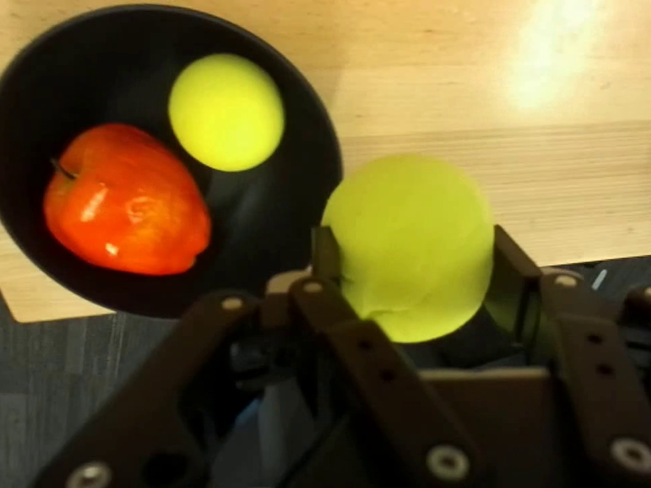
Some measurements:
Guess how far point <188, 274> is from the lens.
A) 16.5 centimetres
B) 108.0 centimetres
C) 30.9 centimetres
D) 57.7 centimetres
C
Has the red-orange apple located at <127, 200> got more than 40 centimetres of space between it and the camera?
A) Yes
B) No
B
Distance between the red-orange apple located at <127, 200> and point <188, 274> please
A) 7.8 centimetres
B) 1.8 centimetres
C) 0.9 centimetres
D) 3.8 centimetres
A
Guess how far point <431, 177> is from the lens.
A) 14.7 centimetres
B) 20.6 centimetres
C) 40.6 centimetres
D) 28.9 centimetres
A
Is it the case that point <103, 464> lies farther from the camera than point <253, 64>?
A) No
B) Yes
A
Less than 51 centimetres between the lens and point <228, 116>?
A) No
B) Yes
B
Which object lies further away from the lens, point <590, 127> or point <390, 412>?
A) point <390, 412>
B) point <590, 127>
B
